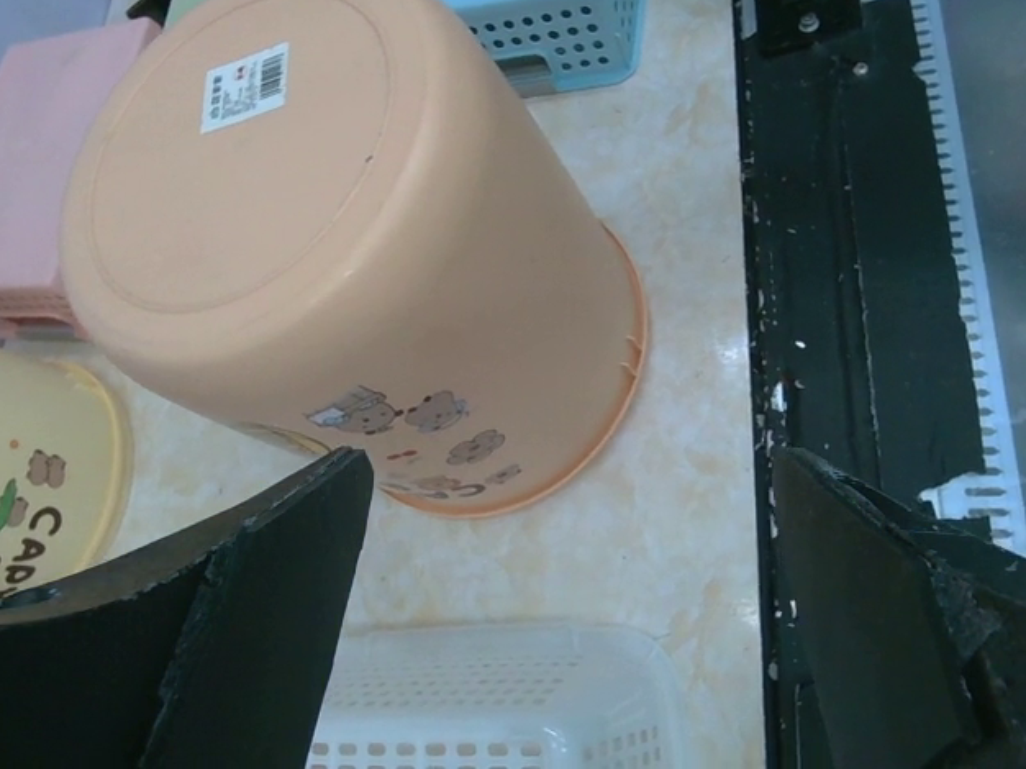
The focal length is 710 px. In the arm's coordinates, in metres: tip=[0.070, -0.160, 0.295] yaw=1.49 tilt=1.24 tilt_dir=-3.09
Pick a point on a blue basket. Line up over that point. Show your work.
Blue basket: at (559, 30)
Where the gripper would land: (745, 573)
Gap right in the picture: about -0.093 m
Gap up in the picture: about 0.373 m
Picture right, in the arm's axes = (cos(yaw), sin(yaw)) = (cos(1.49), sin(1.49)) = (0.081, 0.997)
Picture up, in the arm's axes = (-sin(yaw), cos(yaw)) = (-0.997, 0.081)
Move = gap right * picture right + gap up * picture up = -0.093 * (0.081, 0.997) + 0.373 * (-0.997, 0.081) = (-0.379, -0.063) m
Target = tip + move = (0.070, -0.160) + (-0.379, -0.063) = (-0.309, -0.223) m
Distance to move = sqrt((-0.379)^2 + (-0.063)^2) = 0.384 m
Already lined up (within 0.02 m)? 0.384 >= 0.02, so no
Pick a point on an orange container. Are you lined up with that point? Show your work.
Orange container: at (346, 268)
Where the gripper would land: (745, 573)
Gap right in the picture: about -0.097 m
Gap up in the picture: about 0.084 m
Picture right, in the arm's axes = (cos(yaw), sin(yaw)) = (cos(1.49), sin(1.49)) = (0.081, 0.997)
Picture up, in the arm's axes = (-sin(yaw), cos(yaw)) = (-0.997, 0.081)
Move = gap right * picture right + gap up * picture up = -0.097 * (0.081, 0.997) + 0.084 * (-0.997, 0.081) = (-0.092, -0.090) m
Target = tip + move = (0.070, -0.160) + (-0.092, -0.090) = (-0.022, -0.250) m
Distance to move = sqrt((-0.092)^2 + (-0.090)^2) = 0.129 m
Lined up (within 0.02 m)? 0.129 >= 0.02, so no
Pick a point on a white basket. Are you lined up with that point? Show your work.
White basket: at (458, 696)
Where the gripper would land: (745, 573)
Gap right in the picture: about -0.136 m
Gap up in the picture: about -0.063 m
Picture right, in the arm's axes = (cos(yaw), sin(yaw)) = (cos(1.49), sin(1.49)) = (0.081, 0.997)
Picture up, in the arm's axes = (-sin(yaw), cos(yaw)) = (-0.997, 0.081)
Move = gap right * picture right + gap up * picture up = -0.136 * (0.081, 0.997) + (-0.063) * (-0.997, 0.081) = (0.052, -0.141) m
Target = tip + move = (0.070, -0.160) + (0.052, -0.141) = (0.122, -0.301) m
Distance to move = sqrt(0.052^2 + (-0.141)^2) = 0.150 m
Lined up (within 0.02 m)? 0.150 >= 0.02, so no
